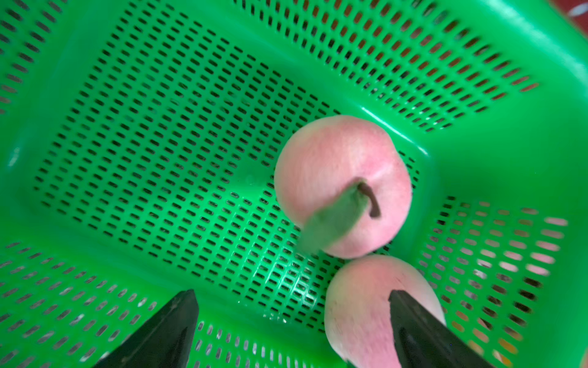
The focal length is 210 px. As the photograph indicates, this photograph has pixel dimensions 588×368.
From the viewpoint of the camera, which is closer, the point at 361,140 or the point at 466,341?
the point at 361,140

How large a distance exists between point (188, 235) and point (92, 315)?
0.211 feet

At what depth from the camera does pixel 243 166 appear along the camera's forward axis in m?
0.167

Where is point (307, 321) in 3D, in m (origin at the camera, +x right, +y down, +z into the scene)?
(0.013, 0.111, 0.176)

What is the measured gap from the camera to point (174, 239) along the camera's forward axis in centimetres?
16.0

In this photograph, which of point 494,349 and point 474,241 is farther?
point 474,241

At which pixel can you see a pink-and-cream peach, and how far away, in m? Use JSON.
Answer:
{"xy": [359, 319], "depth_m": 0.121}

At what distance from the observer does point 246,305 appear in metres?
0.169

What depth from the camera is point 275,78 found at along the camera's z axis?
0.169m

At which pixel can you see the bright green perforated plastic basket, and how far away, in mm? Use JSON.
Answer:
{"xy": [509, 153], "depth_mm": 142}

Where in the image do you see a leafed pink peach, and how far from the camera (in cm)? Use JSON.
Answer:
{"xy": [341, 184], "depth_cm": 10.5}

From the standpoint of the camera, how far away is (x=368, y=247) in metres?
0.115

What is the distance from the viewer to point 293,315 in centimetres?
17.5

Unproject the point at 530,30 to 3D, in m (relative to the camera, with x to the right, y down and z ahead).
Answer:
(0.115, -0.069, 0.099)

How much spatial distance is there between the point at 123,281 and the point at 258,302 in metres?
0.100

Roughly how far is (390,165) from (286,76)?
0.112 metres

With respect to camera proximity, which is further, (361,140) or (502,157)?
(502,157)

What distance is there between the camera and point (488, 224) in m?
0.147

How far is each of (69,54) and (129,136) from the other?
6.1cm

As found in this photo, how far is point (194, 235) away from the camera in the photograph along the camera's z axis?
0.165 metres
